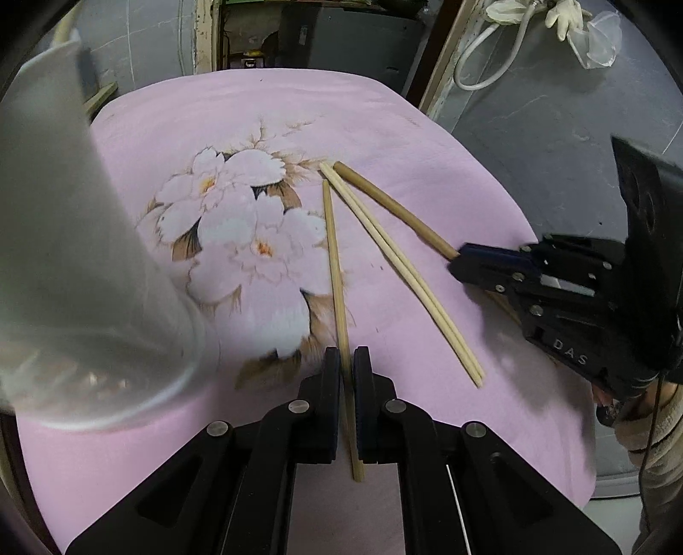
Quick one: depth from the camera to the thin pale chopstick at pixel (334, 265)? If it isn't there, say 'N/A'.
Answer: Around 0.152m.
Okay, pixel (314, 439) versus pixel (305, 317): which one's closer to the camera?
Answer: Pixel (314, 439).
